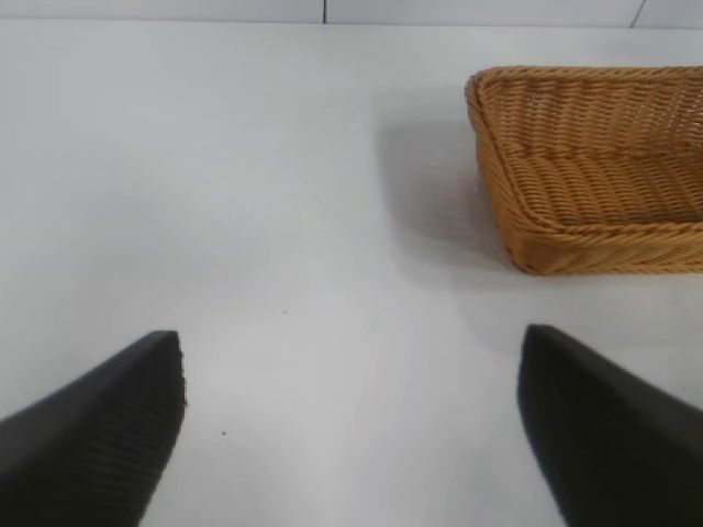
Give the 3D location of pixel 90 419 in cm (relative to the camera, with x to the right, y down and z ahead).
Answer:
(-3.9, 2.5, 8.4)

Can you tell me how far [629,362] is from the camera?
1.406 feet

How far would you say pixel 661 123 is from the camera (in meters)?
0.547

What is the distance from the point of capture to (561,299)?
1.502 ft

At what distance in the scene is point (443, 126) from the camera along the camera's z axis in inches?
22.95

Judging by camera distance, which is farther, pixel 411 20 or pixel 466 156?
pixel 411 20

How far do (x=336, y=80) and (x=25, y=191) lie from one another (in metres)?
0.321

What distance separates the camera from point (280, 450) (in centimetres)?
37.1

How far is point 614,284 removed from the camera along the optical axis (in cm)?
46.9

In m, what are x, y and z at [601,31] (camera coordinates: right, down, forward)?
(0.310, -0.276, 0.726)

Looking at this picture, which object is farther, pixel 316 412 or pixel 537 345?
pixel 316 412

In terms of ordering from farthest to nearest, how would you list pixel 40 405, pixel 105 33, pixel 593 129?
pixel 105 33 → pixel 593 129 → pixel 40 405

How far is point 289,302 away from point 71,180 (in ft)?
0.755

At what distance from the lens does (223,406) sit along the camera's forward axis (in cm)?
38.6

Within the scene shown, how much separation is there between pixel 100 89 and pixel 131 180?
141 mm

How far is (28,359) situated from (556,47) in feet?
2.110

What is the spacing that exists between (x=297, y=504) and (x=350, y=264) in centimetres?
18.6

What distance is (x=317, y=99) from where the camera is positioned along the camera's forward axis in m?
0.598

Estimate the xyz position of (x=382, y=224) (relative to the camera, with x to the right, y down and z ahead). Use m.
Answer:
(0.022, -0.021, 0.495)

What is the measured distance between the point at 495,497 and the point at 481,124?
10.82 inches

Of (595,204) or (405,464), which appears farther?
(595,204)

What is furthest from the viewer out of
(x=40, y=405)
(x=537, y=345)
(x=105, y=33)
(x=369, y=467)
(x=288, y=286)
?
(x=105, y=33)

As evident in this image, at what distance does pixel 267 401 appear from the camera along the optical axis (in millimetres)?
390
